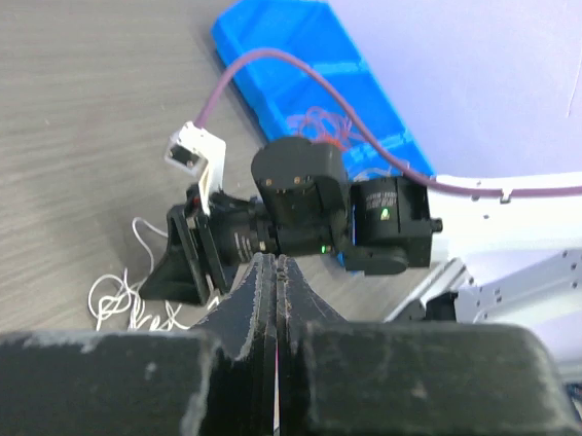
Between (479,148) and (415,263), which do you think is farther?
(479,148)

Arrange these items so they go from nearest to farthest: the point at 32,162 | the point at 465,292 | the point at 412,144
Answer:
the point at 32,162 → the point at 465,292 → the point at 412,144

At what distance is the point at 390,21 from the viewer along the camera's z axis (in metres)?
0.80

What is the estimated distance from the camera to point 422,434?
0.03 metres

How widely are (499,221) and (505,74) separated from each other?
0.51 meters

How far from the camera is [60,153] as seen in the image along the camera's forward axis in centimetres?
44.7

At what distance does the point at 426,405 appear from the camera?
0.03m

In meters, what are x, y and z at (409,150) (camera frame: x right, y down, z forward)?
(0.213, -0.121, 0.726)

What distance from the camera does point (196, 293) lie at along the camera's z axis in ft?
1.28

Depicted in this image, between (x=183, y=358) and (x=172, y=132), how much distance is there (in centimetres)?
56.0

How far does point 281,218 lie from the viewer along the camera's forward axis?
1.086 feet

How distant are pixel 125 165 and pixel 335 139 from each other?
402 millimetres

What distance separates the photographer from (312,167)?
300 millimetres

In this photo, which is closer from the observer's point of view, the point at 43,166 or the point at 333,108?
the point at 43,166

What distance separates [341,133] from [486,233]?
0.48 m

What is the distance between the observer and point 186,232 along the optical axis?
356mm

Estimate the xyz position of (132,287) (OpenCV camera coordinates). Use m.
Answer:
(-0.172, 0.075, 0.434)
